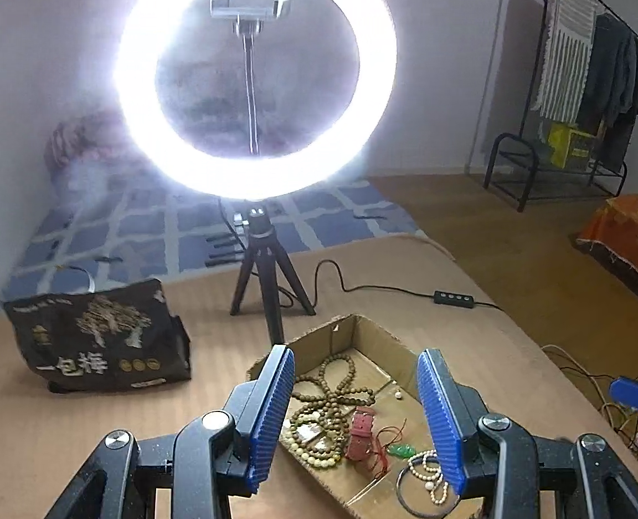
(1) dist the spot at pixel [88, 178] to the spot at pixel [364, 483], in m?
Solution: 1.111 m
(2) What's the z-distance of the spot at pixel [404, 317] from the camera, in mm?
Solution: 507 mm
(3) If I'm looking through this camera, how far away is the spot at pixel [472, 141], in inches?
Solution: 77.9 in
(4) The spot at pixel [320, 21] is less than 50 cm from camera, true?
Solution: yep
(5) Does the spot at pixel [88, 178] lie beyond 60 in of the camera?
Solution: nope
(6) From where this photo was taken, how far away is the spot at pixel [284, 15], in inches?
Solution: 9.4 in
